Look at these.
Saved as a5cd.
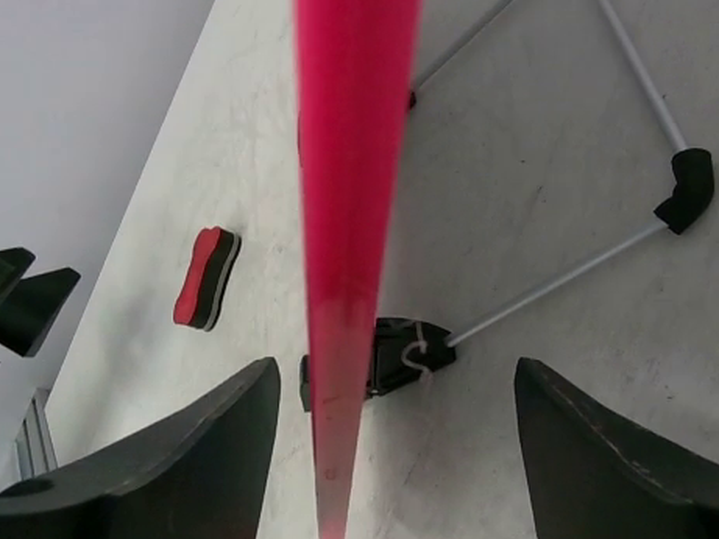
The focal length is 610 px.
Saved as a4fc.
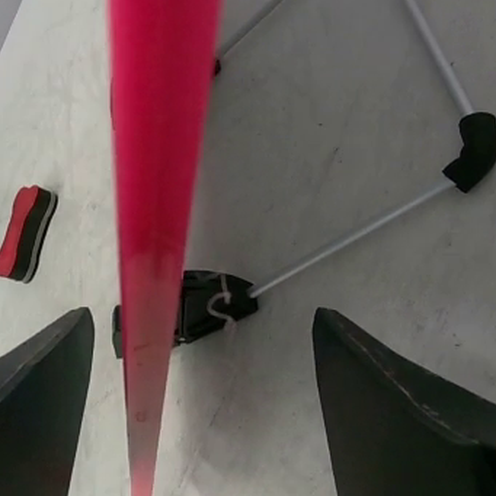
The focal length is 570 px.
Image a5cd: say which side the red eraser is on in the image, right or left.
Left.
